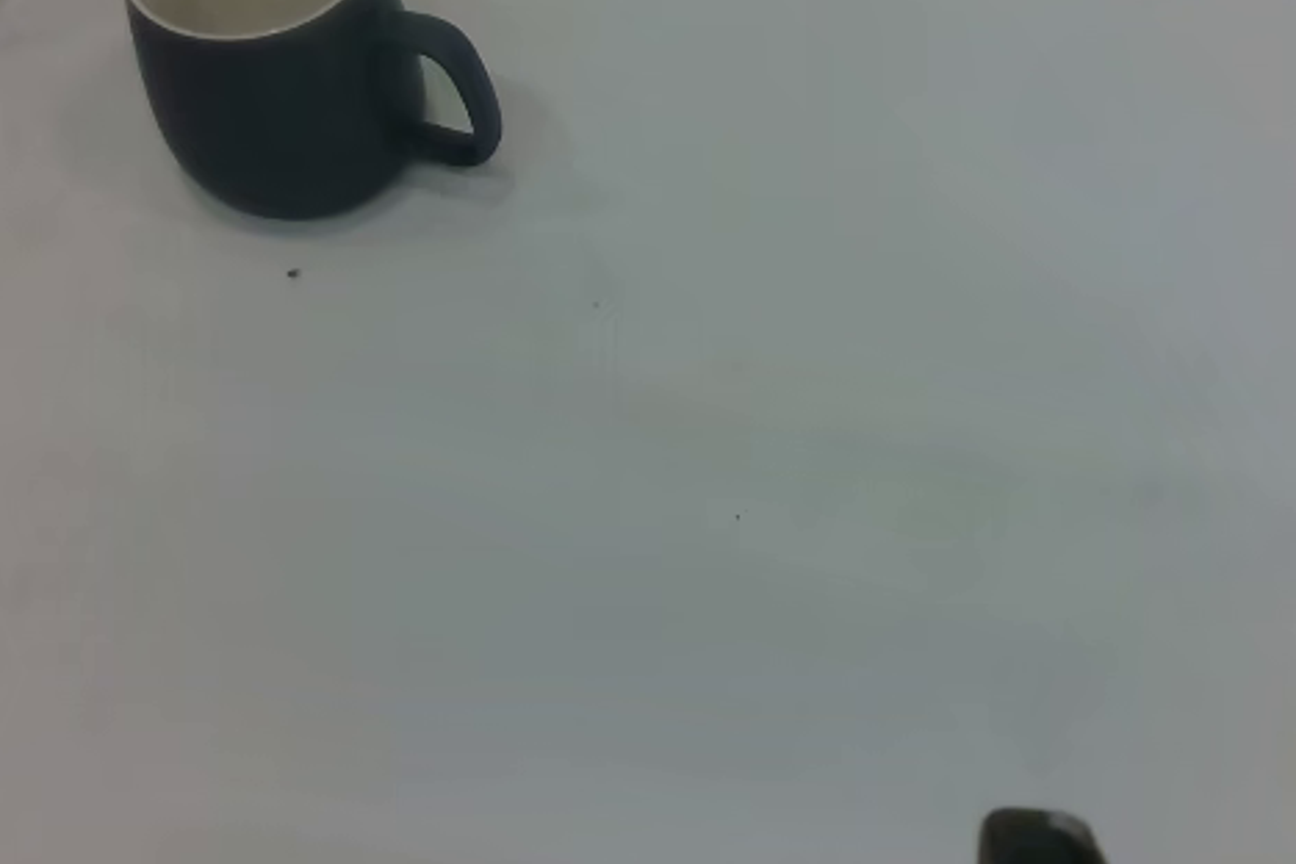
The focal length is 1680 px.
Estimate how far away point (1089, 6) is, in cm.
66.5
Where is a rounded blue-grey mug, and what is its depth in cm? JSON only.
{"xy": [283, 67], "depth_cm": 54.2}
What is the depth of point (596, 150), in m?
0.63
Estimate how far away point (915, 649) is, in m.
0.52
